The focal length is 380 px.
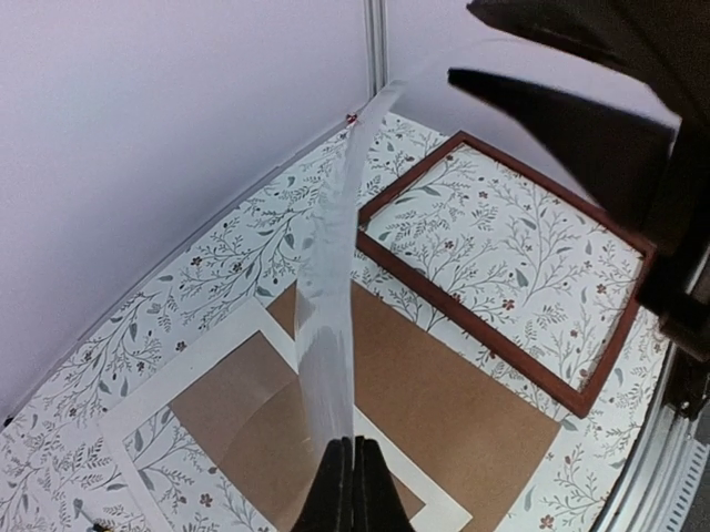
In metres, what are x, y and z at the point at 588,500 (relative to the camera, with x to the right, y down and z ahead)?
(0.280, 0.284, 0.325)

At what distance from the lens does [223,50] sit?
47.4 centimetres

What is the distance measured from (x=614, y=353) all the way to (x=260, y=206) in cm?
59.0

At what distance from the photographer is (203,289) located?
1.756 feet

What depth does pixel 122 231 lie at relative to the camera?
0.496 m

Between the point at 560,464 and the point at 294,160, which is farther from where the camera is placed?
the point at 294,160

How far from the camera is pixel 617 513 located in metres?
0.308

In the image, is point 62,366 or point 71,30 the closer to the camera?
point 71,30

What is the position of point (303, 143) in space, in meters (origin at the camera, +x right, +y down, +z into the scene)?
(-0.094, -0.230, 0.714)

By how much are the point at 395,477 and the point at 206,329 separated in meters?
0.315

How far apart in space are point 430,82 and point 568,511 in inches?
29.81

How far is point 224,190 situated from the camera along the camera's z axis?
623mm

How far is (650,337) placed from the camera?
0.430 meters

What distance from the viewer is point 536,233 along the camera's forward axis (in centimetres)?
55.1

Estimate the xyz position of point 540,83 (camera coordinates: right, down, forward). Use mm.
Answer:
(319, -299, 535)

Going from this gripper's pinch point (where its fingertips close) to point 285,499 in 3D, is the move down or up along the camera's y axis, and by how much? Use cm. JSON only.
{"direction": "down", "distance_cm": 21.7}

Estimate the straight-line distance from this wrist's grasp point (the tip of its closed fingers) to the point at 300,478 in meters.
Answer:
0.349

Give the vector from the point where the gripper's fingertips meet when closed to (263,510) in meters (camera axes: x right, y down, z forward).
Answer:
(-0.100, 0.231, 0.263)

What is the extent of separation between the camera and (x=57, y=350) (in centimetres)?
47.7

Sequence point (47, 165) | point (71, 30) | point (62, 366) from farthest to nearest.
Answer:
point (62, 366), point (47, 165), point (71, 30)

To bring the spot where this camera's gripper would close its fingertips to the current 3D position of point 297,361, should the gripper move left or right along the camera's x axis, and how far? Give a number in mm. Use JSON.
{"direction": "left", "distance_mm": 68}

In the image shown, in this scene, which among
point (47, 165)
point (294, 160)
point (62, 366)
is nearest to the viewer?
point (47, 165)

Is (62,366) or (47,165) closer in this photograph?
(47,165)

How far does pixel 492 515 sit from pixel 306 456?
223mm

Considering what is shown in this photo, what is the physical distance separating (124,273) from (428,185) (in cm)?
52.4

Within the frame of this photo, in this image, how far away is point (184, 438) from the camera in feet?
1.340

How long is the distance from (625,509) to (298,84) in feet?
2.676
